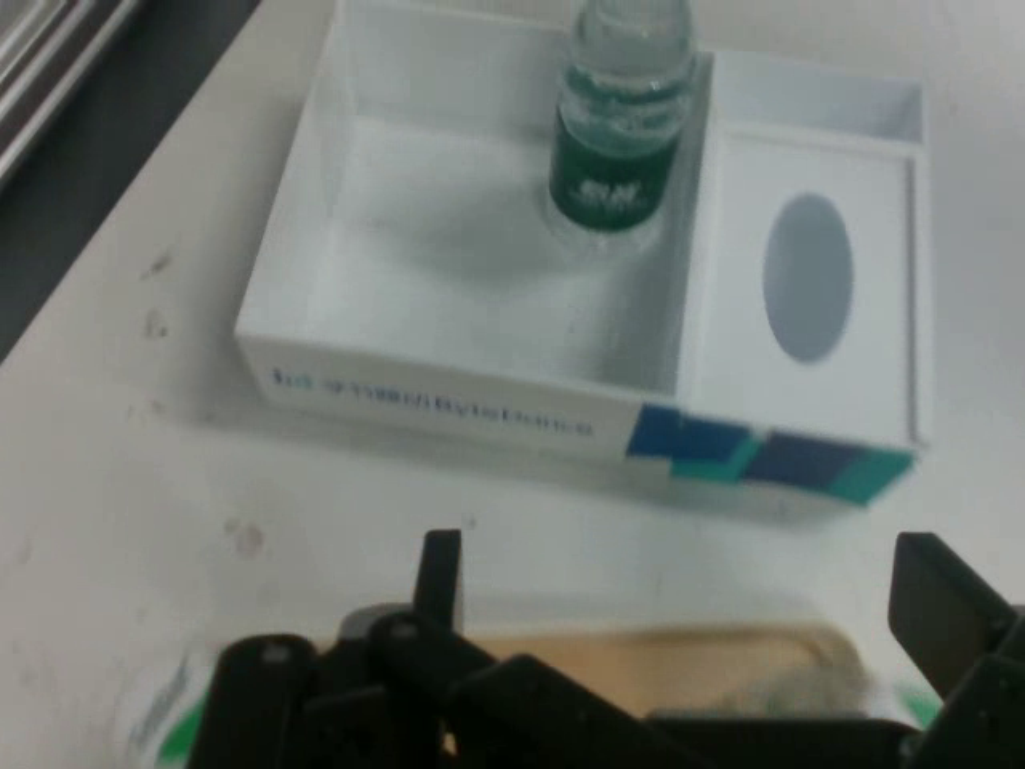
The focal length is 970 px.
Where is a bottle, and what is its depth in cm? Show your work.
Position in the image: (622, 122)
Endpoints: (556, 104), (686, 120)
Size in pixels = √((686 − 556)² + (120 − 104)²) = 131 px
Real size ≈ 6.0 cm
Distance from the camera = focal length × real size ÷ size in pixels = 970 × 6.0 ÷ 131 = 44.4 cm
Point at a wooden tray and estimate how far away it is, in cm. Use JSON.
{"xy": [673, 660], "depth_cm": 42.3}
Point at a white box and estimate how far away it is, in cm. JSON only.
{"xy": [465, 345], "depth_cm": 48.5}
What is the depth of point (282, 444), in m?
0.460
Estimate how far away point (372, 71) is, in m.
0.539
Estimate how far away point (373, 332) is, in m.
0.487
